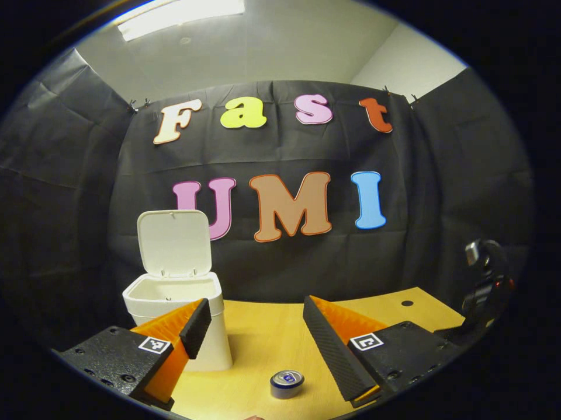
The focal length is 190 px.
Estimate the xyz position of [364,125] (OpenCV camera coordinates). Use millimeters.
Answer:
(413, -453, 731)

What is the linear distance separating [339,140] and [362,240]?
0.504 metres

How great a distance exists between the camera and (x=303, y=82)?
0.780 meters

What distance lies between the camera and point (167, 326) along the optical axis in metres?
0.076

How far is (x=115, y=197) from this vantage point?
69.3cm

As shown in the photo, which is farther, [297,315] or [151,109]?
[151,109]

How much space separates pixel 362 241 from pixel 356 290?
0.266m

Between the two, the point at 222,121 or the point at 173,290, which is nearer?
the point at 173,290

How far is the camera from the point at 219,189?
2.452 ft

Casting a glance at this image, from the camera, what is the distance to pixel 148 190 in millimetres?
729

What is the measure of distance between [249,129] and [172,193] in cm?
49.8

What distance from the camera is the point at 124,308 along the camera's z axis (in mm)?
605

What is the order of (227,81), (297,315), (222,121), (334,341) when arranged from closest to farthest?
(334,341) → (297,315) → (222,121) → (227,81)

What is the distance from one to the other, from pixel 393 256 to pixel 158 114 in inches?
59.35

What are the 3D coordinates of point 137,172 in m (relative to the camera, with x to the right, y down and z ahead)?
(-0.736, -0.231, 0.730)

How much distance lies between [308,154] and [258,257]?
544 millimetres

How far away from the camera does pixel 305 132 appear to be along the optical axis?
77.4 centimetres

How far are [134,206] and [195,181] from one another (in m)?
0.372

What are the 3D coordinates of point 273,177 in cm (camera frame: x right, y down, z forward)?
(-2.8, -15.2, 75.2)

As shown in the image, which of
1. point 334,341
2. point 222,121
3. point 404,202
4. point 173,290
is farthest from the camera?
point 222,121

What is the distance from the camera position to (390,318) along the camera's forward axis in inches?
17.48

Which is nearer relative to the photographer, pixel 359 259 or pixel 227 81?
pixel 359 259

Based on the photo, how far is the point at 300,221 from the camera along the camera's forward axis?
76.1cm
